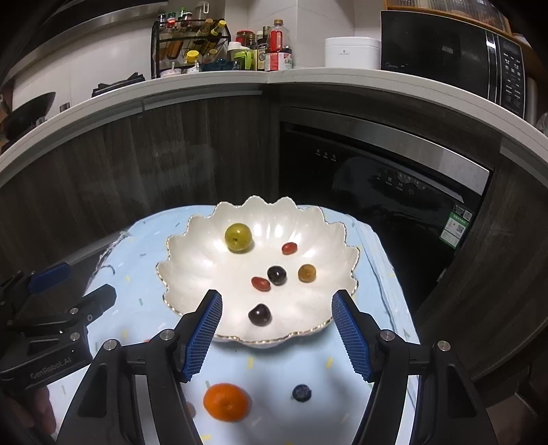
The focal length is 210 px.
> In the camera's frame, what displacement brings the dark round fruit at pixel 276,274 to where the oval red fruit at pixel 259,283 is? Give left/right, up/down and forward/back. Answer in centimetres.
Left by 2.5 centimetres, down by 1.3 centimetres, back by 0.3 centimetres
> Is the width of the green fruit at pixel 238,238 greater than 2 centimetres? Reply YES or NO.
YES
